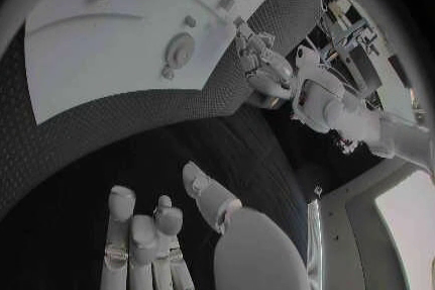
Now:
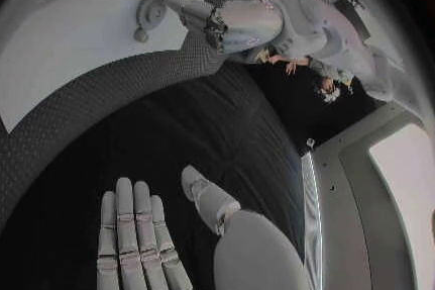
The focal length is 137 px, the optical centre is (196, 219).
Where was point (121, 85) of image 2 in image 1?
[145, 112]
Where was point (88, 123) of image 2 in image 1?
[110, 139]
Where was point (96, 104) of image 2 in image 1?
[120, 124]
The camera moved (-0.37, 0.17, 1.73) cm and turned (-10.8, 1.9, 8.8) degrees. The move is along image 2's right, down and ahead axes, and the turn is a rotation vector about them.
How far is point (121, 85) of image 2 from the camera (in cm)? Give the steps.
Same point in image 1: (145, 112)
Lens distortion: too large to triangulate
Estimated depth ≈ 21.6 cm
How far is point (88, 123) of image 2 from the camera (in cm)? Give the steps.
Same point in image 1: (110, 139)
Lens distortion: too large to triangulate
Estimated depth ≈ 20.5 cm
